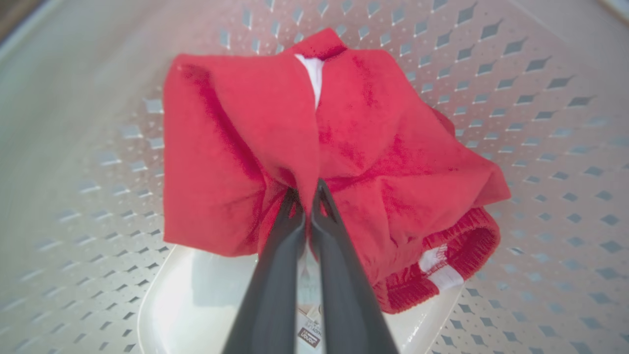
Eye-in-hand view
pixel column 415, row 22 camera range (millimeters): 108
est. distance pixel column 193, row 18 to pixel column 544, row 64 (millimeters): 137
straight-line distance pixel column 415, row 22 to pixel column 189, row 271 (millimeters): 220
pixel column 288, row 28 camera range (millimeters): 119
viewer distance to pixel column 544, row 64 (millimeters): 91
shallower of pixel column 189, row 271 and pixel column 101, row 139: pixel column 101, row 139
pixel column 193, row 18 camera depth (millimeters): 86
